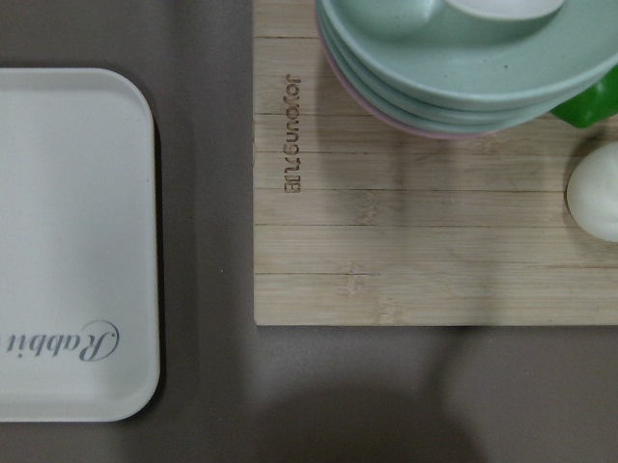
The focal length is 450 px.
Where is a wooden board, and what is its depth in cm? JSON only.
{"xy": [434, 240], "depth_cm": 28.2}
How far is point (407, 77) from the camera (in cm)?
16.7
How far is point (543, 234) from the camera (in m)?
0.283
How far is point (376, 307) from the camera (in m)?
0.284
